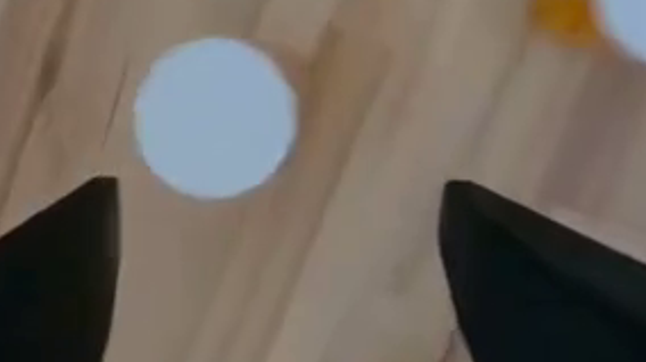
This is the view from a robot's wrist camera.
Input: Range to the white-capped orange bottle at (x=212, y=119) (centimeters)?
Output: I'd say 20.3 centimeters.
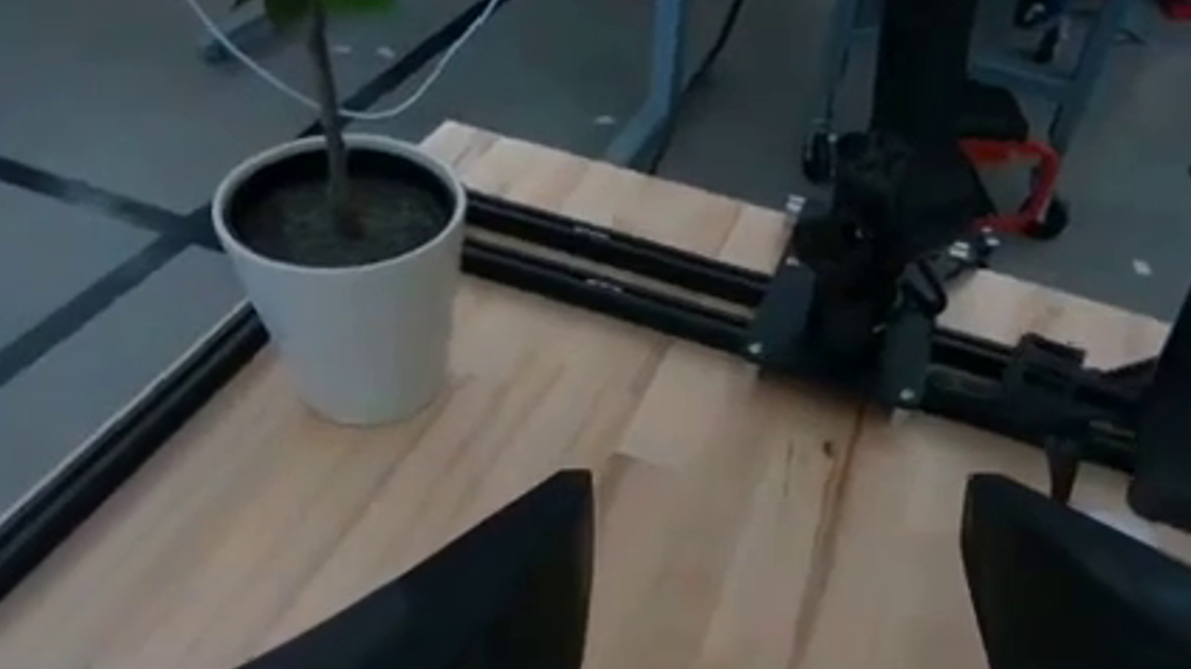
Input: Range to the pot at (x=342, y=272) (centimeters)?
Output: I'd say 46.4 centimeters.
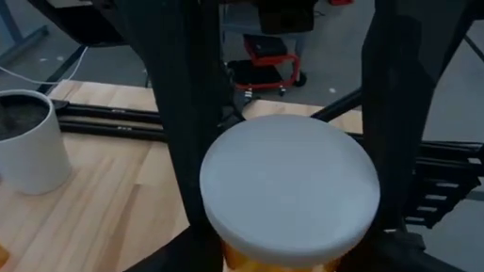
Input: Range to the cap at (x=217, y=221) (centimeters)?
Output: I'd say 7.1 centimeters.
